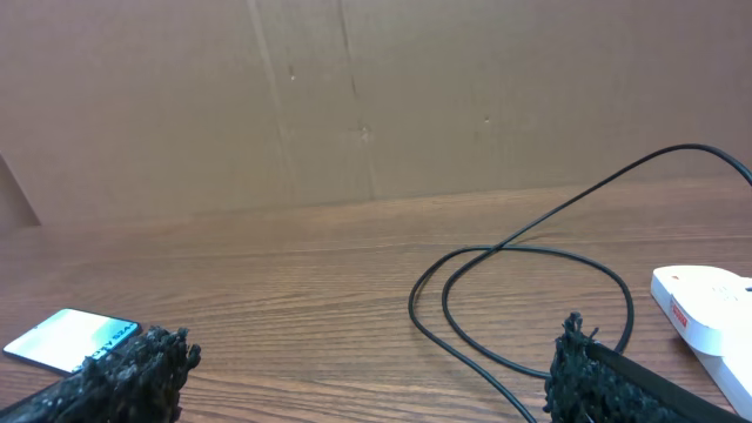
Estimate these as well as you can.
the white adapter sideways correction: 0.240m to the right
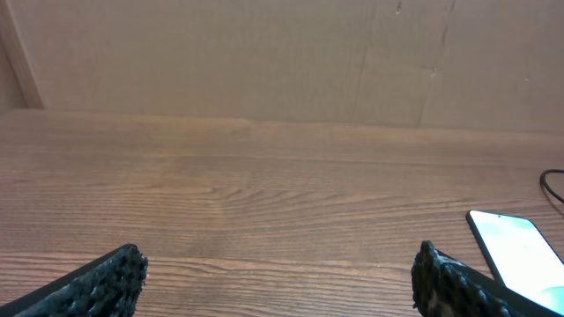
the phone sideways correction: 0.260m to the right
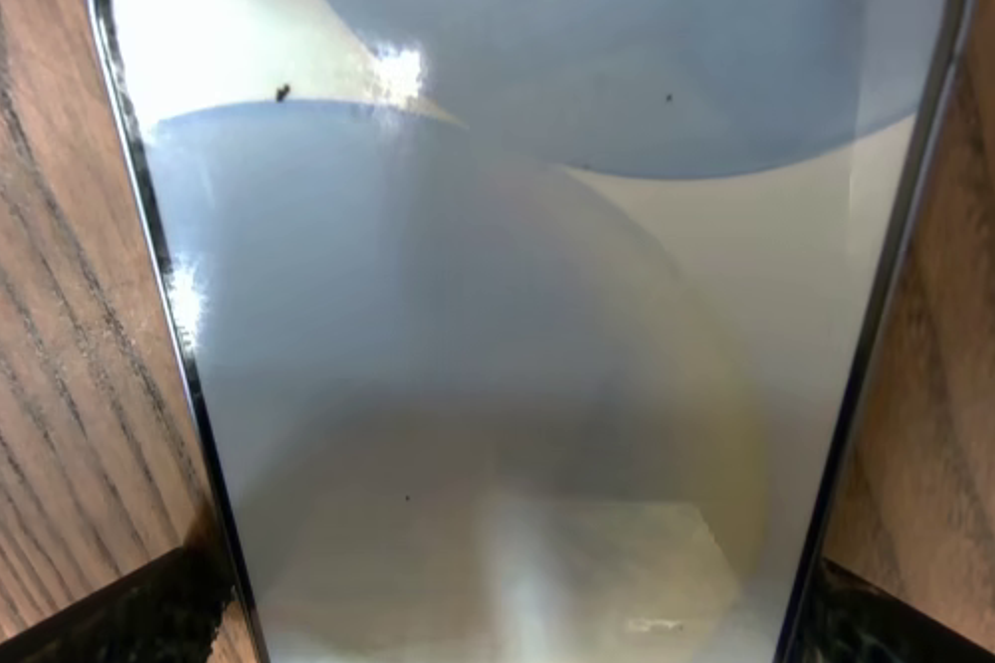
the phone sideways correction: 0.004m to the right
